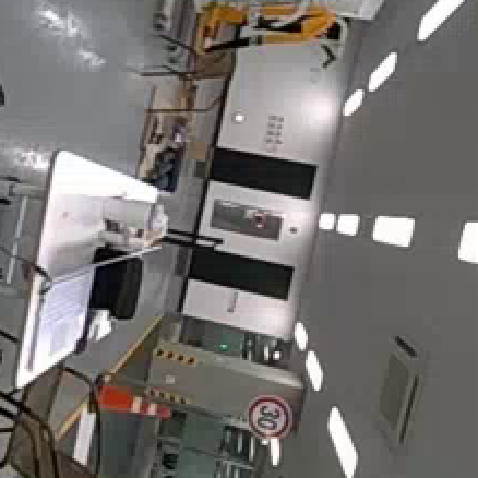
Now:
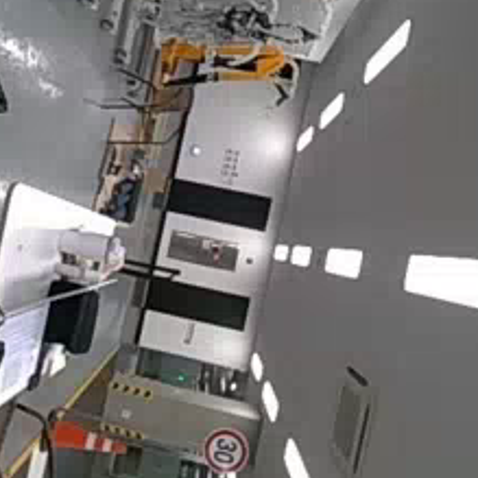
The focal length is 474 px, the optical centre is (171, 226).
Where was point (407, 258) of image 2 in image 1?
[461, 226]
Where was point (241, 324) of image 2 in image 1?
[284, 293]
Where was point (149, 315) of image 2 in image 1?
[192, 284]
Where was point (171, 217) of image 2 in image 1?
[214, 186]
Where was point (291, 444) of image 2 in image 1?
[335, 413]
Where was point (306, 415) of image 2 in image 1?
[351, 385]
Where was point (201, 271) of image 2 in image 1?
[245, 240]
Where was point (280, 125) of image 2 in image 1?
[326, 89]
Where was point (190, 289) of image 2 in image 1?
[234, 258]
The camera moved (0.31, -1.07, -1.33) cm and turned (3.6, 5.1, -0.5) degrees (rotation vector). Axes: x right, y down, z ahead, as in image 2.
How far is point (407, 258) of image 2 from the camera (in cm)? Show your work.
In image 1: (461, 226)
Lens distortion: small
Without the rotation = (461, 226) rotated by (-3.6, -5.1, 0.5) degrees = (406, 257)
Shift in x = 406 - 407 = -1 px, too small to triangulate
Estimated depth: about 360.5 cm
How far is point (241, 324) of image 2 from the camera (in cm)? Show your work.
In image 1: (284, 293)
Lens distortion: small
Without the rotation = (284, 293) rotated by (-3.6, -5.1, 0.5) degrees = (240, 323)
Shift in x = 240 - 241 = -1 px, too small to triangulate
Estimated depth: about 852.8 cm
